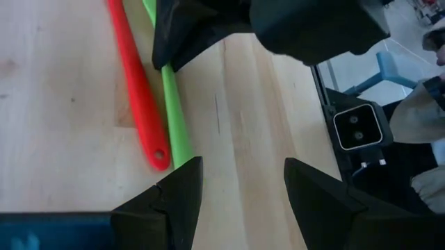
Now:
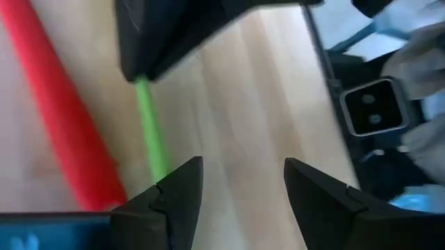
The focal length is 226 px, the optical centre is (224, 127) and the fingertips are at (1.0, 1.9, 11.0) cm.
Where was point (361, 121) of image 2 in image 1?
[347, 138]
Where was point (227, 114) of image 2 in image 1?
[239, 118]
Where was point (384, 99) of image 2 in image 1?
[365, 120]
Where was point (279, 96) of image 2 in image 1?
[281, 112]
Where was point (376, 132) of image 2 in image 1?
[359, 147]
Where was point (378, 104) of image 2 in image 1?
[360, 124]
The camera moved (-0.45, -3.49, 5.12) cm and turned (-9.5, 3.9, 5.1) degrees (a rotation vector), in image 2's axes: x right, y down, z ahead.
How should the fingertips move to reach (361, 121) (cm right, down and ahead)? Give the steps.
Match in image 1: (347, 138)
Lens distortion: small
With the camera's turn undone = (347, 138) rotated by (9.5, -3.9, -5.1) degrees = (328, 91)
Disparity in x = 328 − 361 = -33 px
Pixels from centre = 328 − 224 = 104 px
Depth = (focal length × move right − pixels from centre × move ahead) / disparity = (226 × (-0.45) − 104 × 5.12) / (-33) = (-101.7 − 532.48) / (-33) = -634.18 / (-33) = 19.2 cm
Right of the camera = (x − centre x) × depth / focal length = (361 − 224) × 19.2 / 226 = 11.6 cm
Down from the camera = (y − centre y) × depth / focal length = (121 − 127) × 19.2 / 226 = -0.5 cm
Offset = (right, down, depth) − fingertips = (11.6, -0.5, 19.2) − (1.0, 1.9, 11.0) = (10.6, -2.4, 8.2) cm
Would closing now pinch that exact spot? no
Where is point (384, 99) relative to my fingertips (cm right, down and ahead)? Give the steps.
Match in image 1: (365, 120)
Lens distortion: small
With the camera's turn undone = (365, 120) rotated by (9.5, -3.9, -5.1) degrees = (345, 71)
Disparity in x = 345 − 384 = -39 px
Pixels from centre = 345 − 224 = 121 px
Depth = (focal length × move right − pixels from centre × move ahead) / disparity = (226 × (-0.45) − 121 × 5.12) / (-39) = (-101.7 − 619.52) / (-39) = -721.22 / (-39) = 18.5 cm
Right of the camera = (x − centre x) × depth / focal length = (384 − 224) × 18.5 / 226 = 13.1 cm
Down from the camera = (y − centre y) × depth / focal length = (99 − 127) × 18.5 / 226 = -2.3 cm
Offset = (right, down, depth) − fingertips = (13.1, -2.3, 18.5) − (1.0, 1.9, 11.0) = (12.1, -4.2, 7.5) cm
Would closing now pinch that exact spot? no
